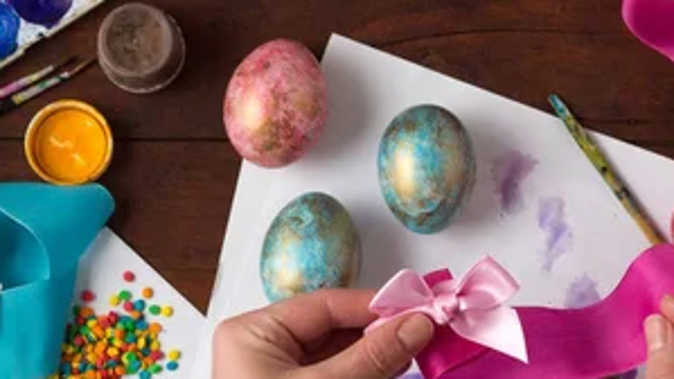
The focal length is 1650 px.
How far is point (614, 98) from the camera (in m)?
0.747
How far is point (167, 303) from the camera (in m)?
0.743
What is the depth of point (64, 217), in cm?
72.7
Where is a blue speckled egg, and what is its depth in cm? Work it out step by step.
Pixel: (424, 168)
Endpoints: (424, 231), (427, 104)
Apparent size = sqrt((427 - 424)^2 + (231 - 104)^2) = 127 px
Physical size: about 5.4 cm
Distance from the camera = focal length * physical size / apparent size = 1650 * 5.4 / 127 = 70.2 cm
